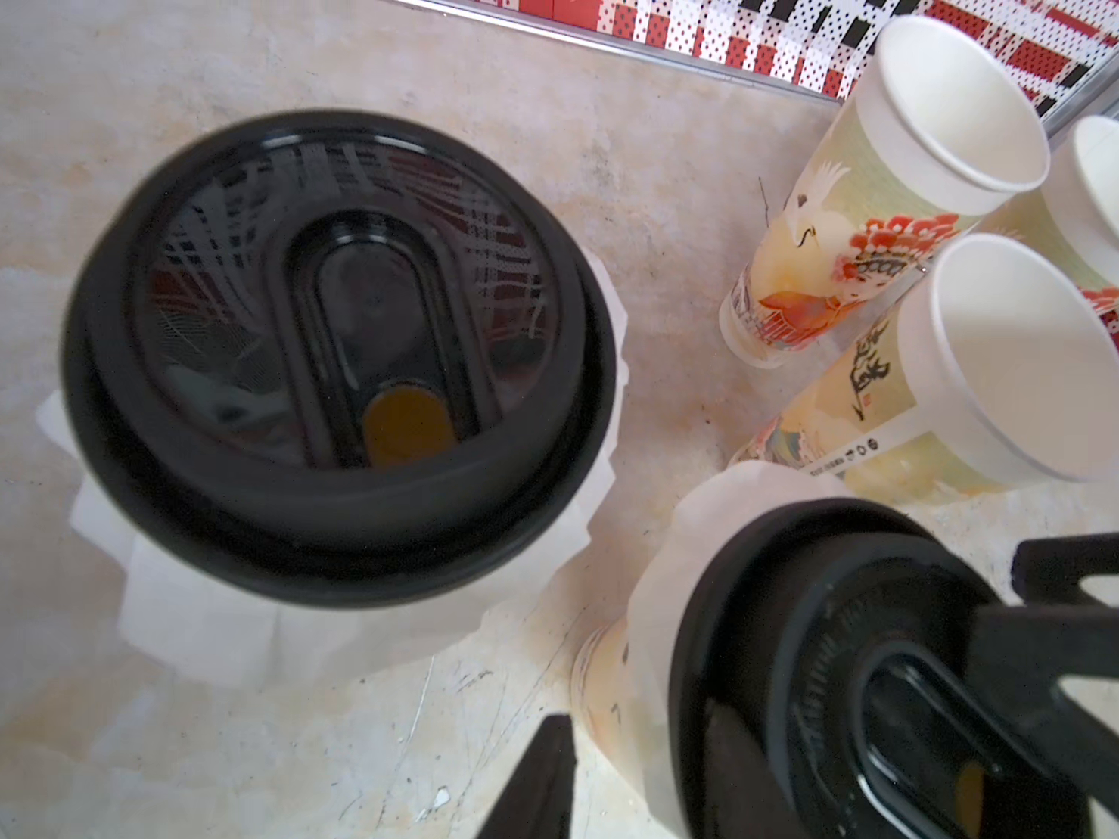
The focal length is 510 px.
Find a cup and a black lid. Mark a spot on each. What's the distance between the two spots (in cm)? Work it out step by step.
Cup: at (933, 146), depth ≈ 19.4 cm
Black lid: at (388, 294), depth ≈ 8.5 cm
Gap in the image plane ≈ 17.5 cm
Depth gap = 19.4 − 8.5 = 10.9 cm
Straight-line distance = √(gap in the image plane² + depth gap²) = √(17.5² + 10.9²) = 20.6 cm
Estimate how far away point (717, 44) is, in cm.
47.4
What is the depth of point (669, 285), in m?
0.351
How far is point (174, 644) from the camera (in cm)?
7.9
